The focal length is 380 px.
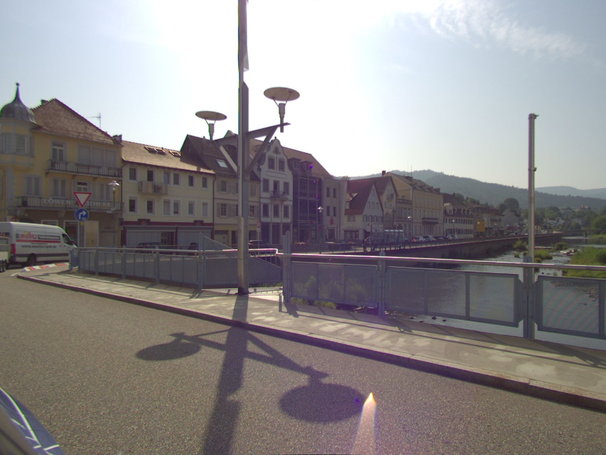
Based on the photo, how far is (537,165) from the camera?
16.4 feet

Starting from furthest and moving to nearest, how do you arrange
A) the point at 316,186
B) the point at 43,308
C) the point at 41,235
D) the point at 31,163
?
the point at 316,186 > the point at 31,163 > the point at 41,235 > the point at 43,308

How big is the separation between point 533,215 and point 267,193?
164 ft

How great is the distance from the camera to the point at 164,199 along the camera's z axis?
137ft

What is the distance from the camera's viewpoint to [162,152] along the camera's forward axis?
46.9 m

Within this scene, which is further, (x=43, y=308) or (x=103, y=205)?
(x=103, y=205)

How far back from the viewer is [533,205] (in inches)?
195

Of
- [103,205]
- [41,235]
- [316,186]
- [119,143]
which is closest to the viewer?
[41,235]

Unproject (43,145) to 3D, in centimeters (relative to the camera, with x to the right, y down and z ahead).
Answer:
(-2195, -676, 3309)

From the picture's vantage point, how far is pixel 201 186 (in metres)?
45.2

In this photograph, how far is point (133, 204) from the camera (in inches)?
1717

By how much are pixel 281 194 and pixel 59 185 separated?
28.6 meters

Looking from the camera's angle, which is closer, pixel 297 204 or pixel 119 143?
pixel 119 143

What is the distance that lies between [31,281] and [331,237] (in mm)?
67284

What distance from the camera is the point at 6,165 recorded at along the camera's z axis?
3109 cm

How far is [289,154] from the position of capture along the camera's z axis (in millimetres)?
65937

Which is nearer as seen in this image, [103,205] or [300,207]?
[103,205]

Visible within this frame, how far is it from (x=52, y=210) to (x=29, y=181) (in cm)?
279

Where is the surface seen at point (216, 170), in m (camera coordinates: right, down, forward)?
(-10.86, -6.96, 47.95)

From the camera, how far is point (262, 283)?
399 inches

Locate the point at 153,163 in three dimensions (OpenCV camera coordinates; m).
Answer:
(-15.95, -6.65, 41.28)

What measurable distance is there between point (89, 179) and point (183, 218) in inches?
405

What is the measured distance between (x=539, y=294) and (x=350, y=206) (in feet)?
237
